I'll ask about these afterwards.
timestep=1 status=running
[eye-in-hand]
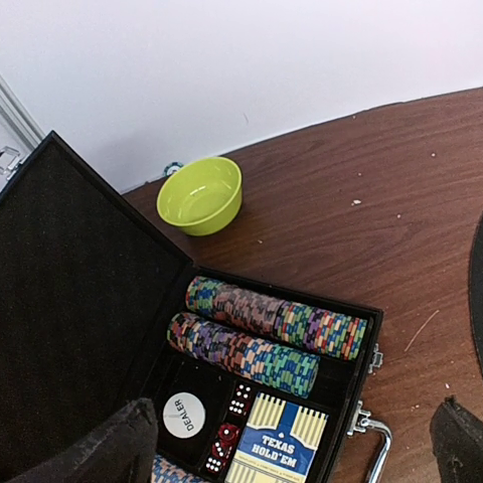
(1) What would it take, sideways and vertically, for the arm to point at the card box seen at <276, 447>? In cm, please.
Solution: 1.5 left, 17.0 down
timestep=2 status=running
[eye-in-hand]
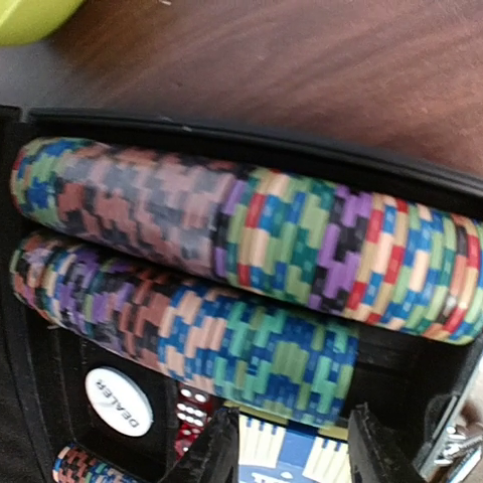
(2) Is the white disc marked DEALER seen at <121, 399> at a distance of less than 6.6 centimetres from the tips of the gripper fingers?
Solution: No.
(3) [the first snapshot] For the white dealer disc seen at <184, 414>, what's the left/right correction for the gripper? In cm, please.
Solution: 10.8 left
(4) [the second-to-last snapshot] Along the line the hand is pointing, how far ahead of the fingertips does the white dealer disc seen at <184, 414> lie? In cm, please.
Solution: 13.9
